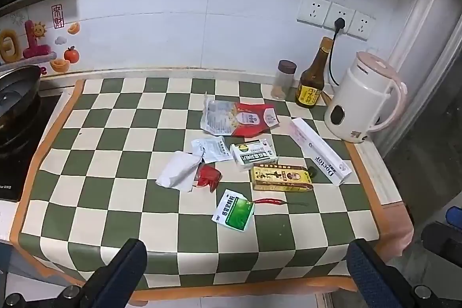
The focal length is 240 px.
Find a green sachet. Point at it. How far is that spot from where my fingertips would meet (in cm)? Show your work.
Where the fingertips would meet: pixel (247, 233), depth ≈ 13.1 cm
Green sachet: pixel (234, 211), depth ≈ 48.0 cm
Ahead = object depth - fingertip depth = 48.0 - 13.1 = 34.9 cm
Right of the fingertips ≈ -2.7 cm
Down from the fingertips ≈ 4.8 cm
Straight-line distance = √(ahead² + right² + down²) = √(34.9² + (-2.7)² + 4.8²) = 35.3 cm
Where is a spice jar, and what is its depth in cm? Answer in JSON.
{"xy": [285, 81], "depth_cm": 70.6}
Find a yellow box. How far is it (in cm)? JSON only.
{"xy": [282, 179], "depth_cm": 53.5}
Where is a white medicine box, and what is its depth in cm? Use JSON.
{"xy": [254, 156], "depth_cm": 55.8}
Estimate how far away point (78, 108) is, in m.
0.57
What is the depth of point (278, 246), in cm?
45.4
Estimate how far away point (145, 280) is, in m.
0.45
